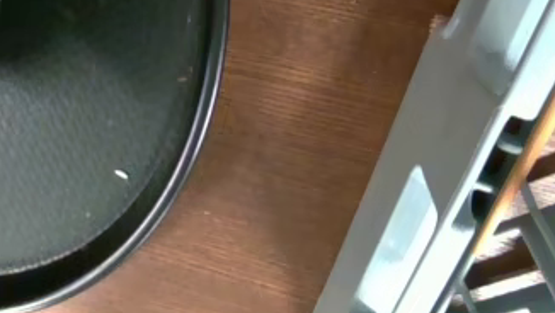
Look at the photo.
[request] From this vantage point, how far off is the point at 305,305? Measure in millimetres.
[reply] 277
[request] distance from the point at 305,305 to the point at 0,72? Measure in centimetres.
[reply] 18.6
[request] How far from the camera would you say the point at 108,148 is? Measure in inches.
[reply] 10.3
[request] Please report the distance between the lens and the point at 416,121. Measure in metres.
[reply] 0.194
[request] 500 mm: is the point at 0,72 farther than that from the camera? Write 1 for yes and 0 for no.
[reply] 0
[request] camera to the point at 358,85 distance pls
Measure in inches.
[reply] 9.2
